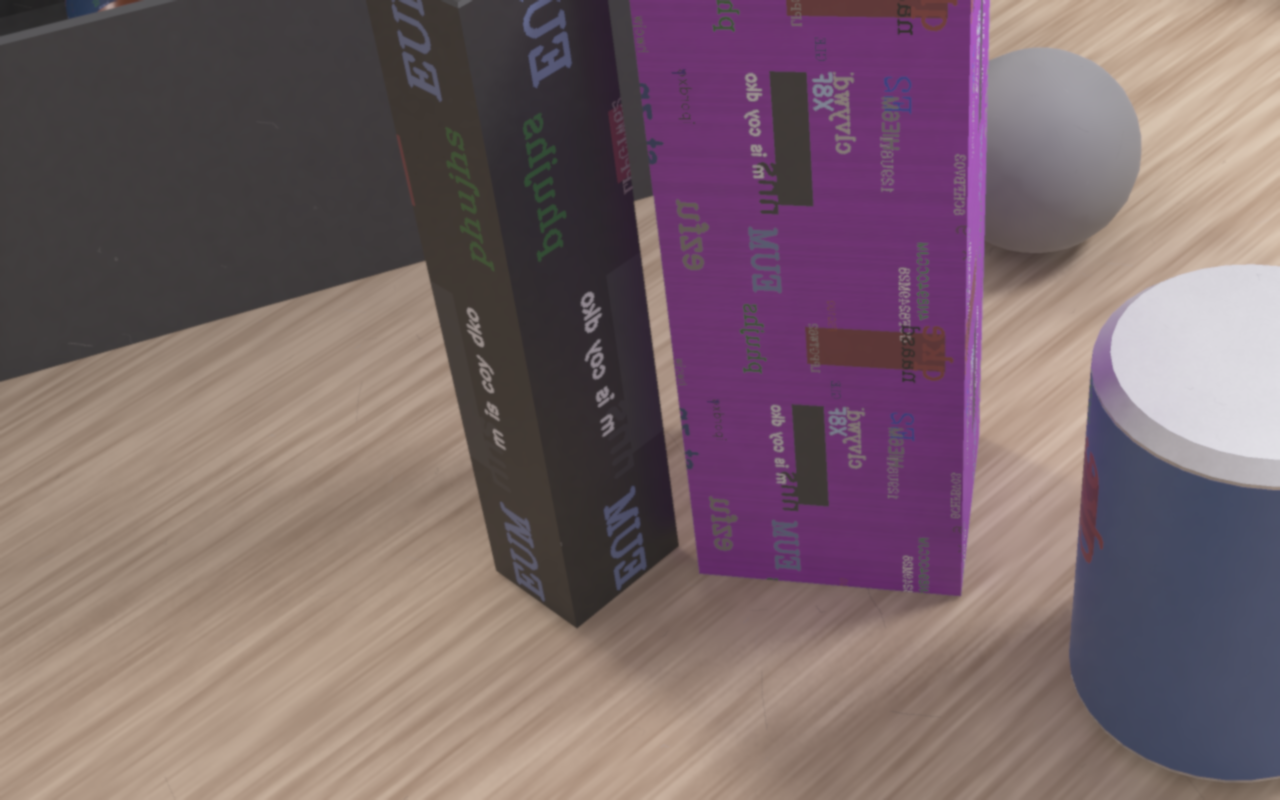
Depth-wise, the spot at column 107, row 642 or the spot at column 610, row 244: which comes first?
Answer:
spot at column 610, row 244
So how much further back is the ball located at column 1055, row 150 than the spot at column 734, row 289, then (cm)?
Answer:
12.0
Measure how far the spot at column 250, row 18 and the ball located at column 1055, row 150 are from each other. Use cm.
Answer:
25.3
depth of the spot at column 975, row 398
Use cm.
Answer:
52.0
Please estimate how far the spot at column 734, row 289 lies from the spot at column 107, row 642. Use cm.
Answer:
21.6
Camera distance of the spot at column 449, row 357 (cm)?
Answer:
48.3
